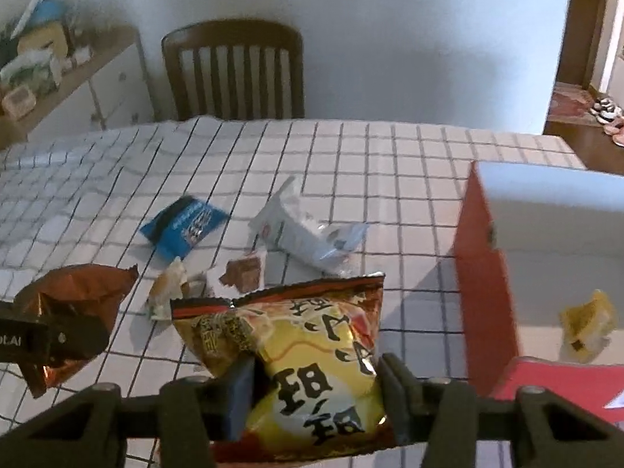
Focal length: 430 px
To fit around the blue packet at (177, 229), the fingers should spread 0.076 metres.
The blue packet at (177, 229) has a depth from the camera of 0.453 metres.
